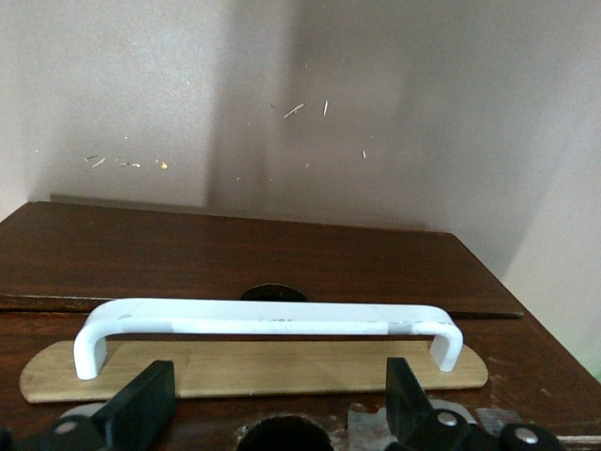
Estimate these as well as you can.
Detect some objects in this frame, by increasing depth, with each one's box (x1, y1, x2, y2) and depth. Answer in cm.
- white handle: [74, 298, 463, 380]; 13.8 cm
- light wooden board: [20, 341, 487, 403]; 15.9 cm

